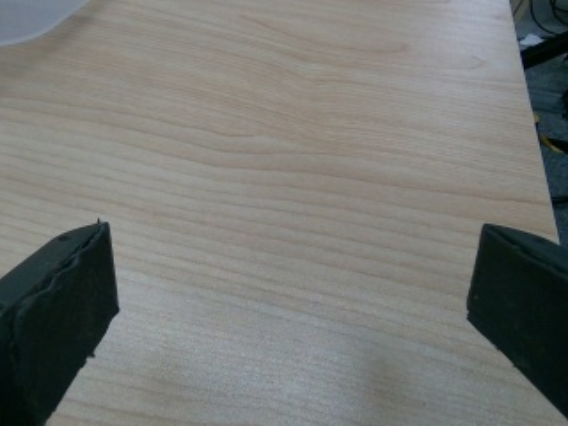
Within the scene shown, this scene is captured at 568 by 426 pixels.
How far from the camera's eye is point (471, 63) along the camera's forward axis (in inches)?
8.47

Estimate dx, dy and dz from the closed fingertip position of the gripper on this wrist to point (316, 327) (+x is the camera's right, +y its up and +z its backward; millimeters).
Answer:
(10, -29, -13)

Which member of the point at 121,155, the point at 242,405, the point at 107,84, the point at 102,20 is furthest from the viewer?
the point at 102,20

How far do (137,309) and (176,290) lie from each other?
0.014m

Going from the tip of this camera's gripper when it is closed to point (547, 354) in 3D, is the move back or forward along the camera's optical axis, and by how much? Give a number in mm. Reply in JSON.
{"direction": "back", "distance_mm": 41}

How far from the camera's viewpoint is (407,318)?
131 mm

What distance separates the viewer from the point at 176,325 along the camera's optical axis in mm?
121

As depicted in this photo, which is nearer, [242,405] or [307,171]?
[242,405]

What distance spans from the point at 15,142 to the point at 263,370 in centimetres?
13.8

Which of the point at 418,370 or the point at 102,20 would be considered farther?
the point at 102,20

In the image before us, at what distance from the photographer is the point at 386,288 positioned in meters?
0.136

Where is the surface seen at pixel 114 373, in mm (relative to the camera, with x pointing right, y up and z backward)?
(-51, -48, -111)

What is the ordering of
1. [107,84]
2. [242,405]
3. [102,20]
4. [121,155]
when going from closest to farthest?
[242,405]
[121,155]
[107,84]
[102,20]

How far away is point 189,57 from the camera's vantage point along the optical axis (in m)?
0.196

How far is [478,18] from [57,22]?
0.242m

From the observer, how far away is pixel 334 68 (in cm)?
20.2

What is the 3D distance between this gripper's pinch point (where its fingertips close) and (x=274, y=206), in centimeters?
3.9

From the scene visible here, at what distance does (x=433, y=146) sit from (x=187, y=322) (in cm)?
13.0

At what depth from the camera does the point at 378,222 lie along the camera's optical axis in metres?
0.151

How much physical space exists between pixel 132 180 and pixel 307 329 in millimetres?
89

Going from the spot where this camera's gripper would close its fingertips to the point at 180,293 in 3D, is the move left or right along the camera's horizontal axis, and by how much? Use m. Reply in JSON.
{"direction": "left", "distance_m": 0.035}

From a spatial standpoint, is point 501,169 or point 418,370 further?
point 501,169

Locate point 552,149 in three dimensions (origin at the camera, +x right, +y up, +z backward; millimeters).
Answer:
(748, 176, -1128)

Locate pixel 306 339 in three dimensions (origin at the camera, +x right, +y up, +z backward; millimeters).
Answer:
(7, -40, -123)

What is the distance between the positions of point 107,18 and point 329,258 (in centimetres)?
18.5

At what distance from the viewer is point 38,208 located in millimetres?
139

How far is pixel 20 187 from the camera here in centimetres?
14.3
